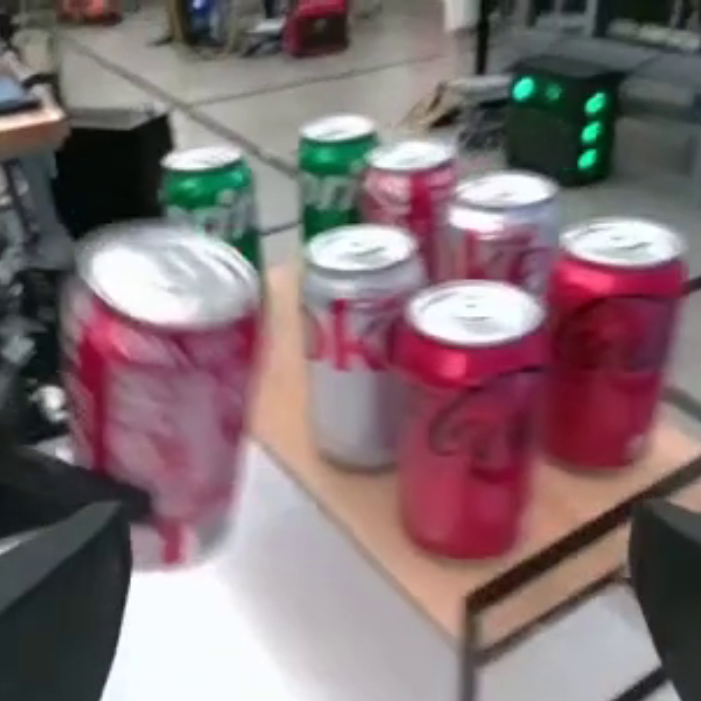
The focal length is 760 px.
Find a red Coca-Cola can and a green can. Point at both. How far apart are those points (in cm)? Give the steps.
Red Coca-Cola can: at (164, 301), depth: about 22.2 cm
Green can: at (206, 173), depth: about 50.8 cm
Difference in the image plane: about 13.5 cm
Depth difference = 50.8 - 22.2 = 28.6 cm
Straight-line distance = sqrt(difference in the image plane^2 + depth difference^2) = sqrt(13.5^2 + 28.6^2) = 31.6 cm
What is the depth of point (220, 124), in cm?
393.5
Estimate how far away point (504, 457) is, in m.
0.33
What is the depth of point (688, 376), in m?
2.12
